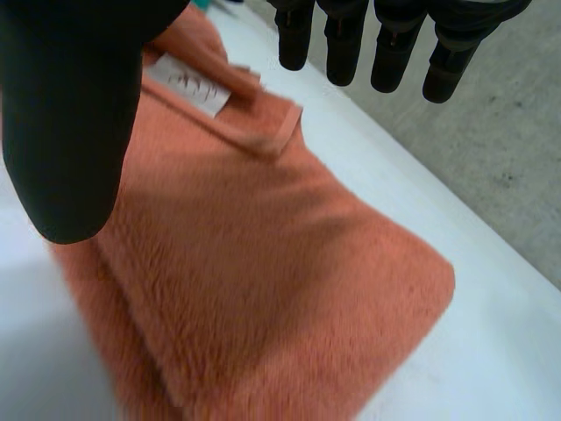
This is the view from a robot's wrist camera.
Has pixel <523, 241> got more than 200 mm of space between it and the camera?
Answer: Yep
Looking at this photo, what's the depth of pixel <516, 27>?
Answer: I'd say 533 mm.
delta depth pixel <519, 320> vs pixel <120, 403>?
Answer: It's 230 mm farther away.
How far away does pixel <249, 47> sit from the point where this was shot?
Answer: Approximately 527 mm.
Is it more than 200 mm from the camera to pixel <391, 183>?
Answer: Yep
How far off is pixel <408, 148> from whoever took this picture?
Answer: The camera is 653 mm from pixel <408, 148>.
